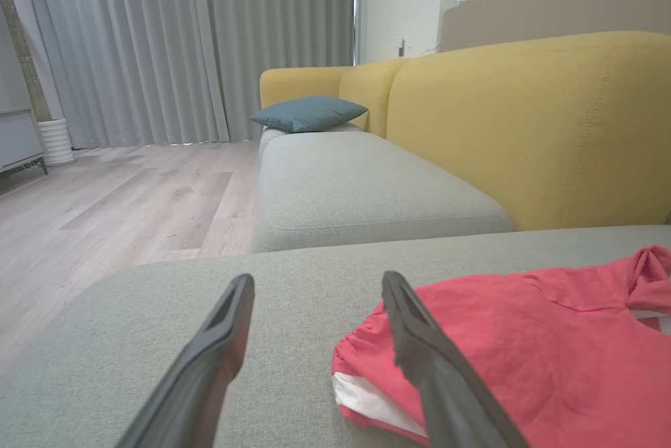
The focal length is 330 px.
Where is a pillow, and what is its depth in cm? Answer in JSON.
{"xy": [307, 111], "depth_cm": 166.5}
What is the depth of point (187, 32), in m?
3.093
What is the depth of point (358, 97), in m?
2.006
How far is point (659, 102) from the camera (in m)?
0.542
